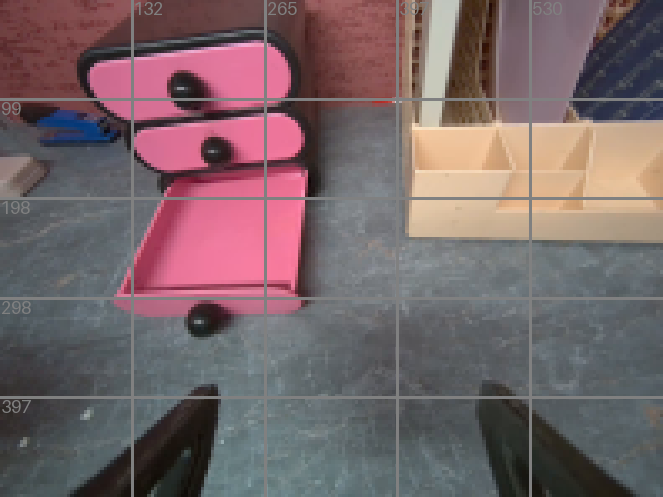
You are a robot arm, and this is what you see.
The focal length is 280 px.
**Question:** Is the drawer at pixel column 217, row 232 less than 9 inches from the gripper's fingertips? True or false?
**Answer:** false

